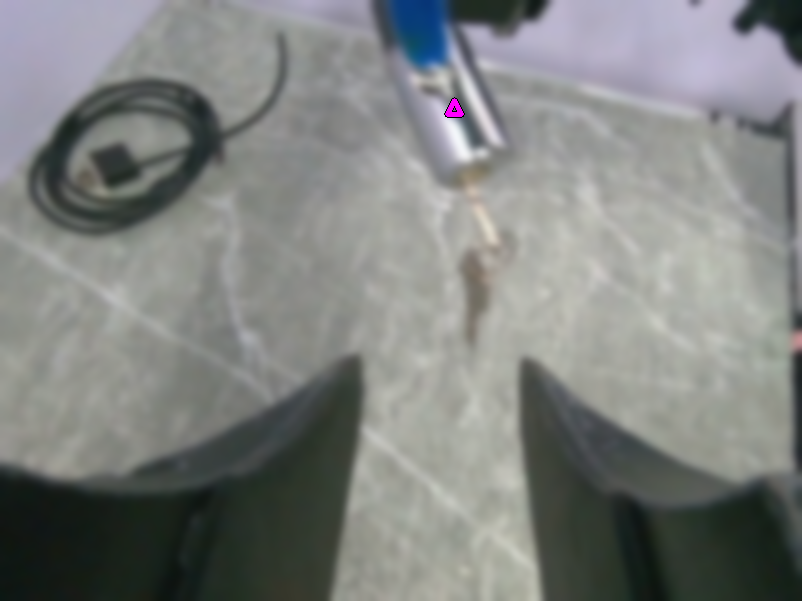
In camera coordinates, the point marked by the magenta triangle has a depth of 146 millimeters.
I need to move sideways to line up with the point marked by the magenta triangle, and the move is 3 millimeters to the right.
